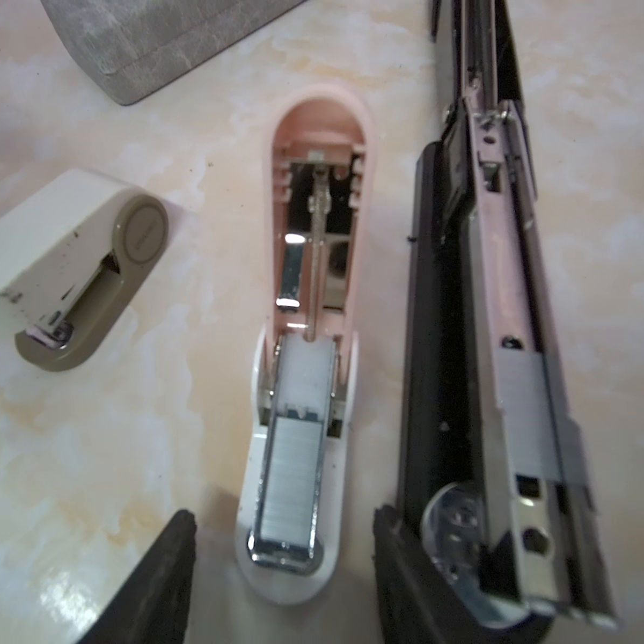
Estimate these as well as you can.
Which way, left or right, would I slide the gripper in a photo edit to move it away from the grey speckled block @ (x=136, y=43)?
Answer: right
If the stapler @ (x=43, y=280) is the target, which direction of camera turn would worsen the aim, left or right?
Answer: right
After a quarter turn to the left, which edge would the grey speckled block @ (x=136, y=43) be closer to, the bottom or top?
Answer: bottom
As a diptych made by cutting this image in two, which panel shows the stapler, left or right?
Answer: left
